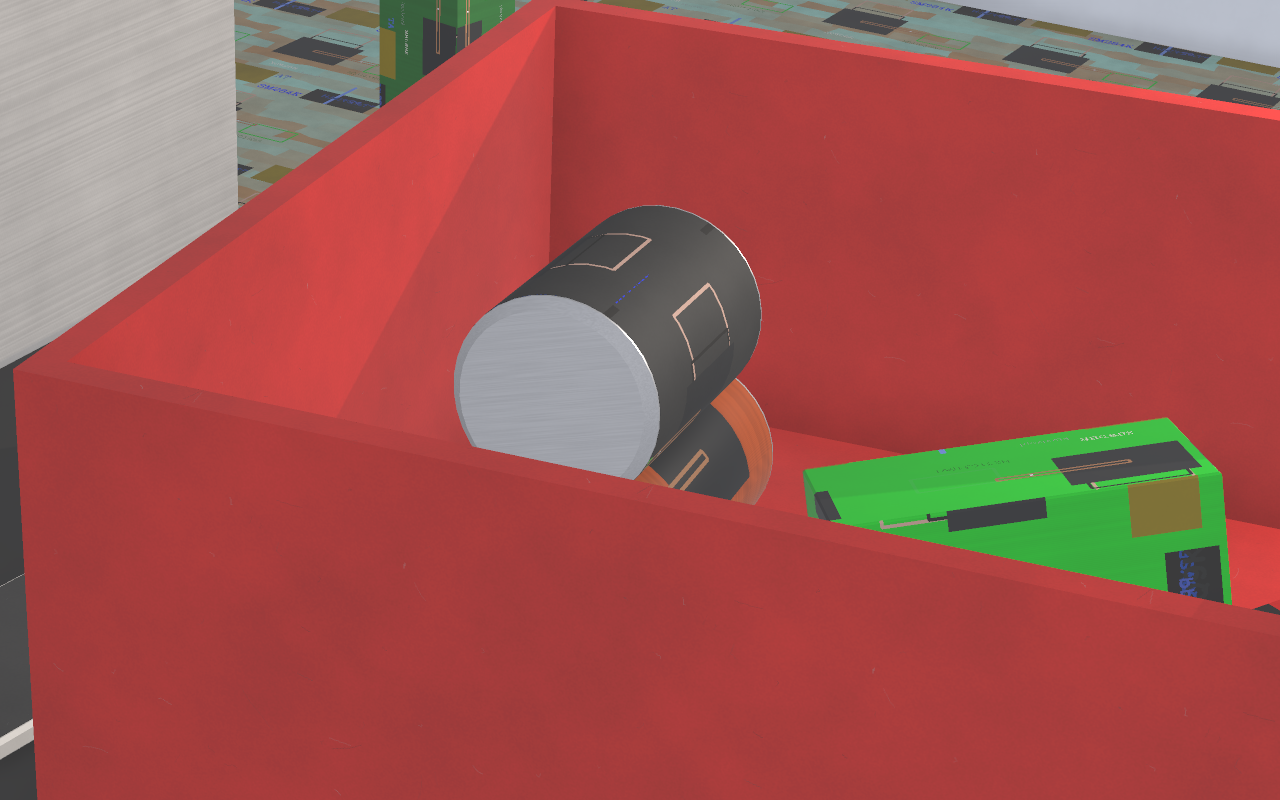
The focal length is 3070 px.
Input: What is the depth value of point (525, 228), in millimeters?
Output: 1245 mm
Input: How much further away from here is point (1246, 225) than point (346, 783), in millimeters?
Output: 240 mm
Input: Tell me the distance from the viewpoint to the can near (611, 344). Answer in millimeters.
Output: 997 mm
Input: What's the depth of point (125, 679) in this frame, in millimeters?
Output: 936 mm
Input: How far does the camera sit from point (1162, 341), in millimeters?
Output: 1191 mm
